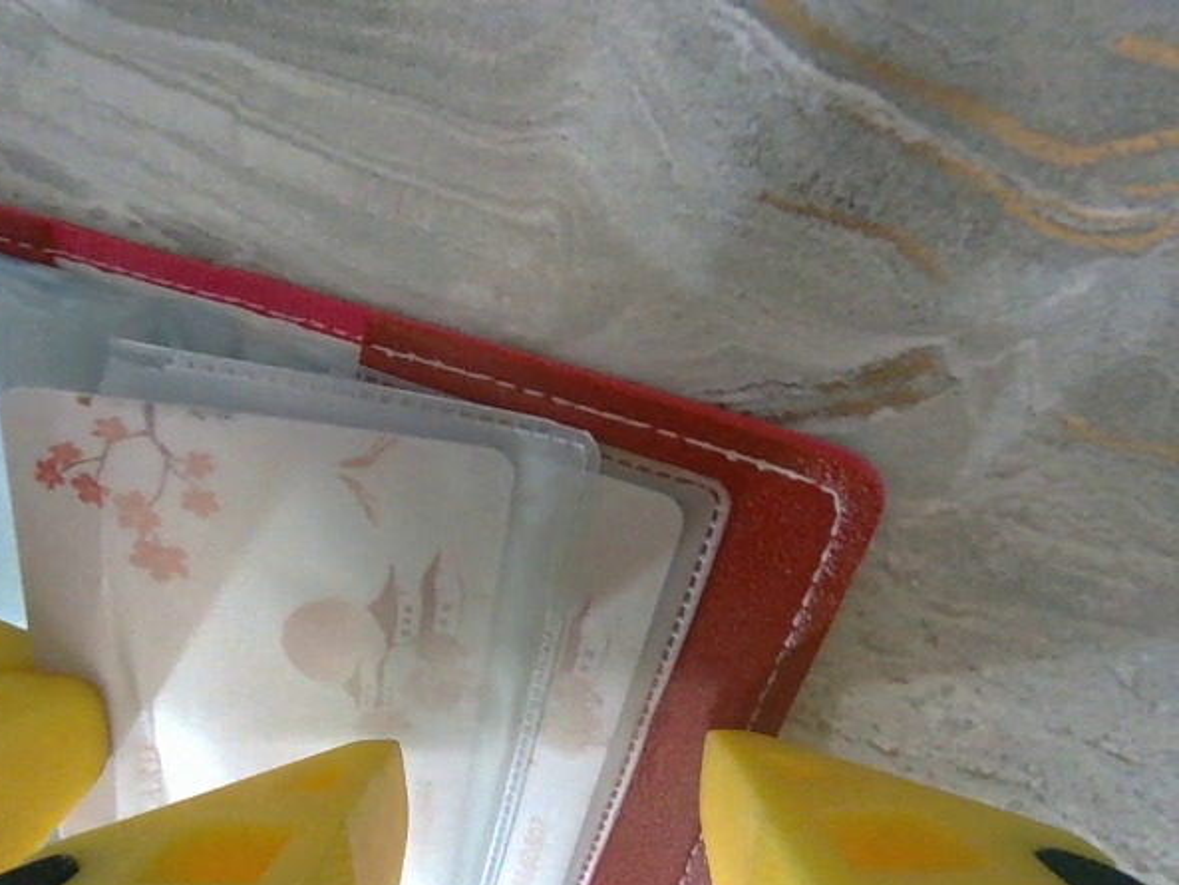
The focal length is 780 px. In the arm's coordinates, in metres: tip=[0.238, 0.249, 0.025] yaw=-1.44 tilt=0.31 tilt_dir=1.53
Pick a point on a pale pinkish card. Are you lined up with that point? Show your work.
Pale pinkish card: pixel (285, 597)
Going straight down, the gripper lands at: (563, 750)
Offset right in the image: about -0.029 m
Offset up in the image: about 0.022 m
Image right, in the arm's axes = (cos(yaw), sin(yaw)) = (cos(-1.44), sin(-1.44)) = (0.130, -0.991)
Image up, in the arm's axes = (-sin(yaw), cos(yaw)) = (0.991, 0.130)
Move = offset right * image right + offset up * image up = -0.029 * (0.130, -0.991) + 0.022 * (0.991, 0.130) = (0.018, 0.032) m
Goal = tip + move = (0.238, 0.249) + (0.018, 0.032) = (0.256, 0.281) m
Distance to move = sqrt(0.018^2 + 0.032^2) = 0.037 m
Lined up (within 0.02 m)? 0.037 >= 0.02, so no
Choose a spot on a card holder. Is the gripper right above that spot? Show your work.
Card holder: pixel (782, 567)
Going straight down, the gripper lands at: (563, 750)
Offset right in the image: about 0.024 m
Offset up in the image: about 0.026 m
Image right, in the arm's axes = (cos(yaw), sin(yaw)) = (cos(-1.44), sin(-1.44)) = (0.130, -0.991)
Image up, in the arm's axes = (-sin(yaw), cos(yaw)) = (0.991, 0.130)
Move = offset right * image right + offset up * image up = 0.024 * (0.130, -0.991) + 0.026 * (0.991, 0.130) = (0.029, -0.020) m
Goal = tip + move = (0.238, 0.249) + (0.029, -0.020) = (0.267, 0.229) m
Distance to move = sqrt(0.029^2 + (-0.020)^2) = 0.035 m
Lined up (within 0.02 m)? 0.035 >= 0.02, so no
